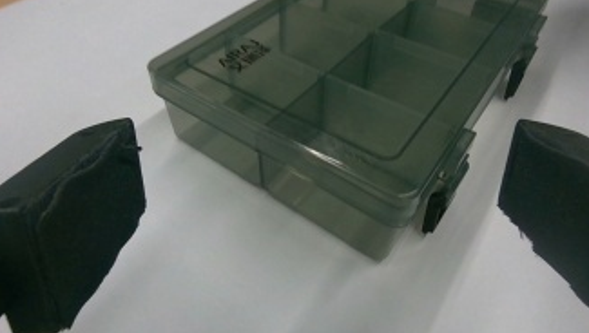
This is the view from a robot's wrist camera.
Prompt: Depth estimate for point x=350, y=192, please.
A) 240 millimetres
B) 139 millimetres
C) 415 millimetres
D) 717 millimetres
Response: B

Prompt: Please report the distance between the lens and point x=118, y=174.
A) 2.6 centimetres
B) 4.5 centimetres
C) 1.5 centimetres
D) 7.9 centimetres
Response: D

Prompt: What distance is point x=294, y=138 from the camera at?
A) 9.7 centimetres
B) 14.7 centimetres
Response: B

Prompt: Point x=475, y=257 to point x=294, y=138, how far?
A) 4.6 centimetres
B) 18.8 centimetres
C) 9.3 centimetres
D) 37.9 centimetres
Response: C

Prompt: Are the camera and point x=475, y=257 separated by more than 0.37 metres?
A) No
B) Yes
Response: A

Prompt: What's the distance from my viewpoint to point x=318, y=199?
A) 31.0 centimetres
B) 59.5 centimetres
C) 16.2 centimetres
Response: C

